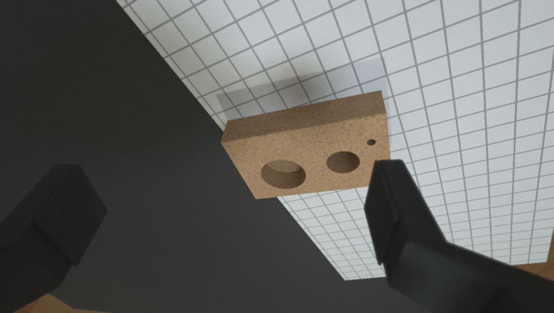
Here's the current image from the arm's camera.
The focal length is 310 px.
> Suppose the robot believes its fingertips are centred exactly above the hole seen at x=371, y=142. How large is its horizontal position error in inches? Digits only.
3
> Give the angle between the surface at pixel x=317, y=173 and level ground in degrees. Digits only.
0
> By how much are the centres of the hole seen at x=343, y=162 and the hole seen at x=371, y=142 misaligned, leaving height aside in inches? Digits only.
1
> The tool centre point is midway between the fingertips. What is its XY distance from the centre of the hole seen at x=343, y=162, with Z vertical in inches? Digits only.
3
